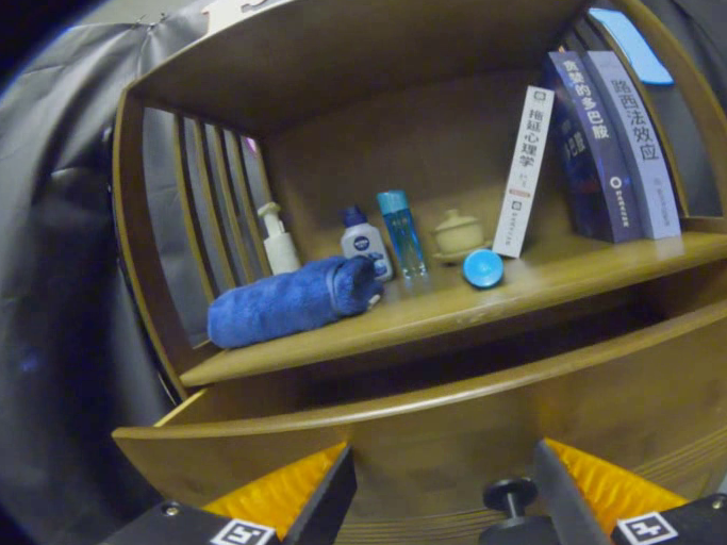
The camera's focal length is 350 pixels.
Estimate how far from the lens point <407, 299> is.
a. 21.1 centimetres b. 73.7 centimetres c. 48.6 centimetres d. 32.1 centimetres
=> d.
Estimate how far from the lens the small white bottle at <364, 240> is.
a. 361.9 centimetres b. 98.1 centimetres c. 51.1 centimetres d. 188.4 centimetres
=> c.
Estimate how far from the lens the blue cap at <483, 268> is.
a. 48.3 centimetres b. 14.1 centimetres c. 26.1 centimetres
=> c.
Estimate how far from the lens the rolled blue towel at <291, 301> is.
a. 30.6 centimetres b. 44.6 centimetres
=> a.
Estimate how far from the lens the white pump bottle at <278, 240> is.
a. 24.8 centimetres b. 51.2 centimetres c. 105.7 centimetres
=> b.
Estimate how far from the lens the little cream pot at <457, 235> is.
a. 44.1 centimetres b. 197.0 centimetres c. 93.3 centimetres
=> a.
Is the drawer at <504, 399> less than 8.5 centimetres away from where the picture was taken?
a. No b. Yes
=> a.
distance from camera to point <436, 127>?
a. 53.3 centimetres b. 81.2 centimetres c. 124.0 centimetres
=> a.
